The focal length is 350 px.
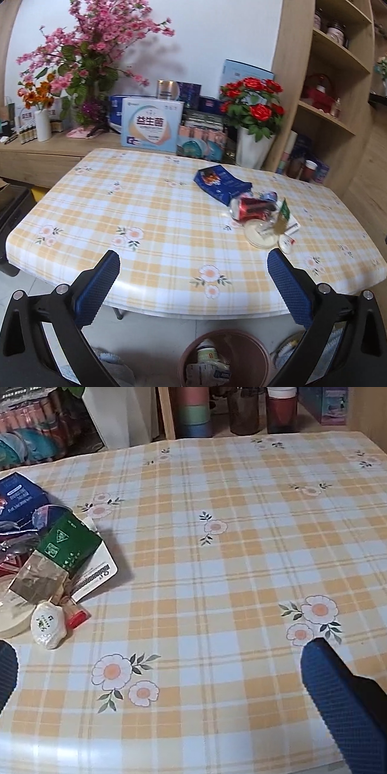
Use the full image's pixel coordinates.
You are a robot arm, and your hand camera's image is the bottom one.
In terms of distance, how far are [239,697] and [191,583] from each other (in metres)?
0.145

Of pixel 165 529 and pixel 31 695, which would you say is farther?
pixel 165 529

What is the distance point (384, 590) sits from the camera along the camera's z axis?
356 millimetres

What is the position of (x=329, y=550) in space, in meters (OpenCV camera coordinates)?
(0.166, -0.033, 0.410)

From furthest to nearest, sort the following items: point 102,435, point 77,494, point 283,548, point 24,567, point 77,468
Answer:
point 102,435
point 77,468
point 77,494
point 283,548
point 24,567

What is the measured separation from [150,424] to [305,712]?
2.043 feet

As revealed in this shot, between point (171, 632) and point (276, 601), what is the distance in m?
0.113

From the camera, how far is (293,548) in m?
0.416

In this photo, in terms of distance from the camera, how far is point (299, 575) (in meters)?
0.385

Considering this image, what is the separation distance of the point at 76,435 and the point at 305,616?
683mm

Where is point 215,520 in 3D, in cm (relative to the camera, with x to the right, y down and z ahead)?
(2.9, -7.9, 46.8)

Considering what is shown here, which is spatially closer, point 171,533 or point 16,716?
point 16,716

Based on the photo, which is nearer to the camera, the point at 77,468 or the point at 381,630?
the point at 381,630

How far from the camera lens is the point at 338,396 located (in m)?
0.676

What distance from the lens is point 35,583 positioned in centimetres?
35.5

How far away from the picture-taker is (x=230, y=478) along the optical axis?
0.543 m

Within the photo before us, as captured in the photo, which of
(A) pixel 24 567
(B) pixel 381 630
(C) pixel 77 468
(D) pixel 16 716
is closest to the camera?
(D) pixel 16 716

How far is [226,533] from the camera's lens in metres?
0.446

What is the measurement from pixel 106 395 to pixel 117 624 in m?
0.471

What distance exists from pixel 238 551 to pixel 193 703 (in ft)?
0.648

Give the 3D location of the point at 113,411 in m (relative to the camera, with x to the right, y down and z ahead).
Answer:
(-0.154, -0.331, 0.627)

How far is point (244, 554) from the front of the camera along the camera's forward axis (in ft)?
1.366

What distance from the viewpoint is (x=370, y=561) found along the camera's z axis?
38.9cm
